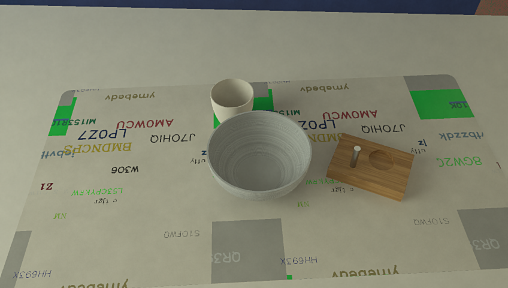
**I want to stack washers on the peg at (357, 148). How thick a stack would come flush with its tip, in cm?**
3

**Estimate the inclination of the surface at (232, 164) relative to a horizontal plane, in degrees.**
35

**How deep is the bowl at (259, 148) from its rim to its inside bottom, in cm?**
5

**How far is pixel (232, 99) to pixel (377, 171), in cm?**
23

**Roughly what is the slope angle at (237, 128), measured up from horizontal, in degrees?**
70

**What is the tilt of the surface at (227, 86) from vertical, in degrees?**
4

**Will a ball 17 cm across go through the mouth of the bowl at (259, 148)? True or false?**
False.

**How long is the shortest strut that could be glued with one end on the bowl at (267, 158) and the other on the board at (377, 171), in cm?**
3

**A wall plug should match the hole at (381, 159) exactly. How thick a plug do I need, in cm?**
3

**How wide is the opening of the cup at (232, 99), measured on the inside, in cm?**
6

